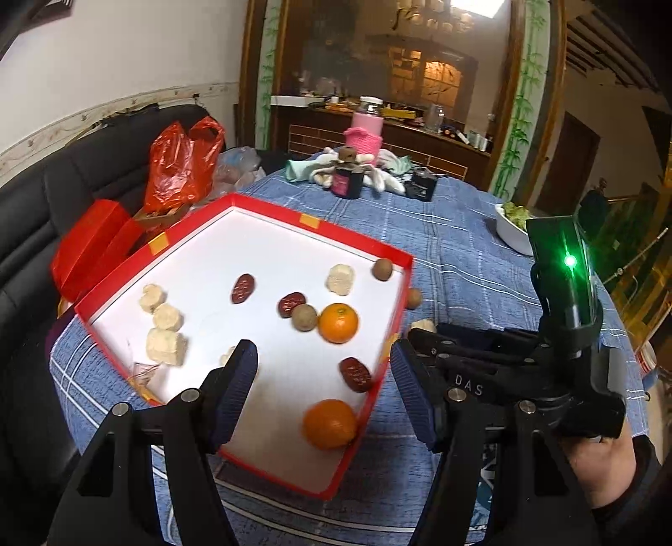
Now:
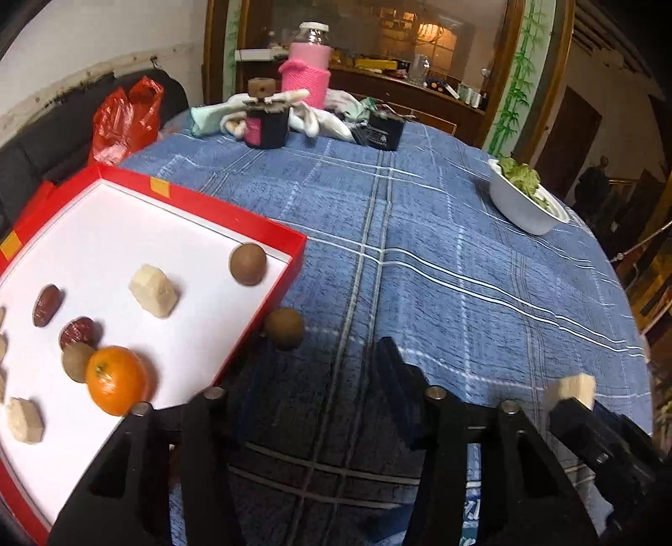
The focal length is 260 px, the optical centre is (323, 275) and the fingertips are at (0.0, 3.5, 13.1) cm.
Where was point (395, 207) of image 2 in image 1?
[442, 241]
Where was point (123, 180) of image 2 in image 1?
[266, 211]
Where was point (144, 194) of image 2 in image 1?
[288, 223]
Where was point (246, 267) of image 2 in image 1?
[385, 270]
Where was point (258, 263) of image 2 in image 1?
[390, 269]
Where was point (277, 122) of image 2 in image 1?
[357, 179]
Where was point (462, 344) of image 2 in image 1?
[487, 310]
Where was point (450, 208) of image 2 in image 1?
[472, 240]
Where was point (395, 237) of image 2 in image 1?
[445, 258]
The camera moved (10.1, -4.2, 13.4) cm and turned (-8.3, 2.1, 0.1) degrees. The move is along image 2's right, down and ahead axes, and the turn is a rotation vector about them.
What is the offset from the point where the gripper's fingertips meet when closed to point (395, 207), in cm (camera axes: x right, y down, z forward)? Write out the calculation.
Match in image 1: (442, 241)
Lens distortion: too large to triangulate
Estimated depth ≈ 23.2 cm
Right of the camera ≈ 6.7 cm
Down from the camera ≈ -6.4 cm
From the fingertips = (right, down, depth) - fingertips = (6.7, -6.4, 23.2) - (0.0, 3.5, 13.1) = (6.7, -9.9, 10.1) cm
Between the fingers? no
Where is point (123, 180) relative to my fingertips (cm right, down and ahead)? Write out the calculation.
Match in image 1: (266, 211)
Lens distortion: too large to triangulate
Estimated depth ≈ 18.1 cm
Right of the camera ≈ -19.2 cm
Down from the camera ≈ -9.1 cm
From the fingertips = (right, down, depth) - fingertips = (-19.2, -9.1, 18.1) - (0.0, 3.5, 13.1) = (-19.2, -12.6, 5.0) cm
Between the fingers? no
